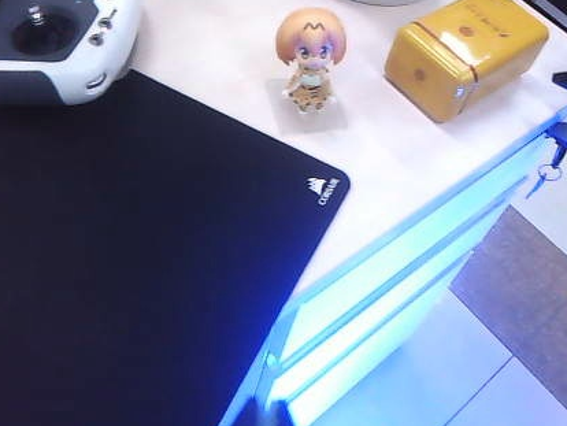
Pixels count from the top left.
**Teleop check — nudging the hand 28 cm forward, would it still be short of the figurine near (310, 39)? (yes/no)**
yes

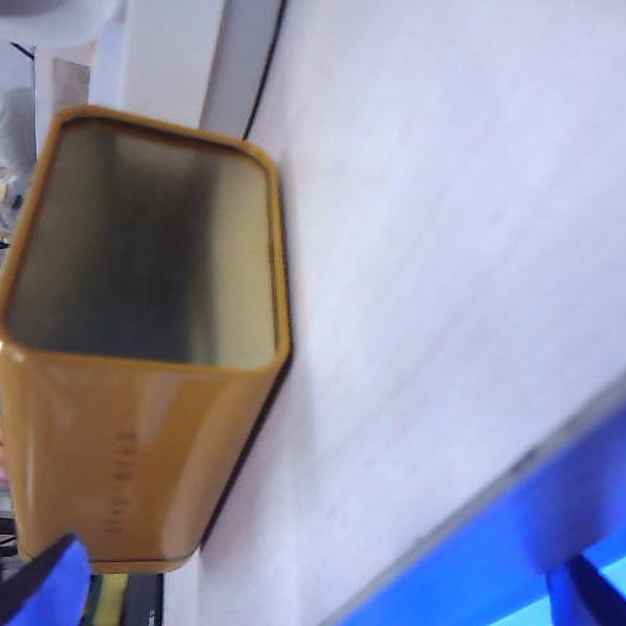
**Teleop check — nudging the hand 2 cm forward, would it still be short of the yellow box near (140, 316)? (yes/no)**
yes

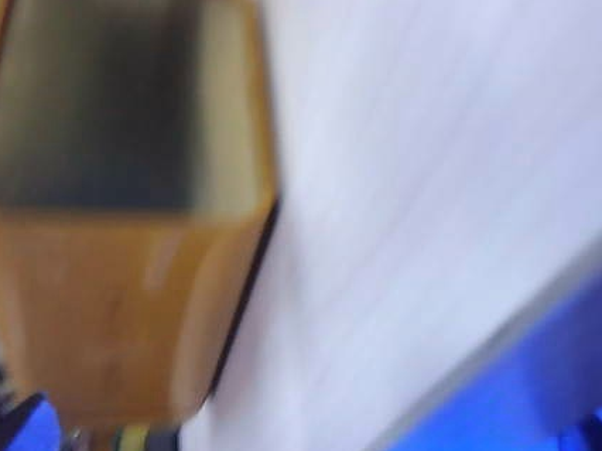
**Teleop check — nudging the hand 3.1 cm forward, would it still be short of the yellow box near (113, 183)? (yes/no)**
yes

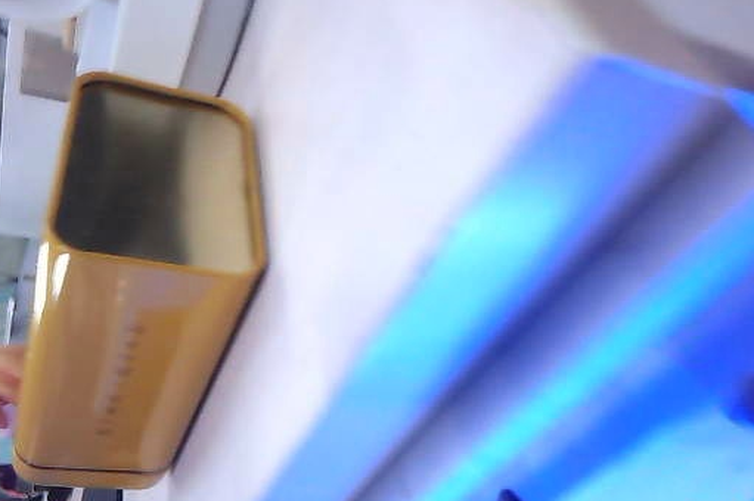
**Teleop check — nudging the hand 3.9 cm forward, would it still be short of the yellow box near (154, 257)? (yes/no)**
yes

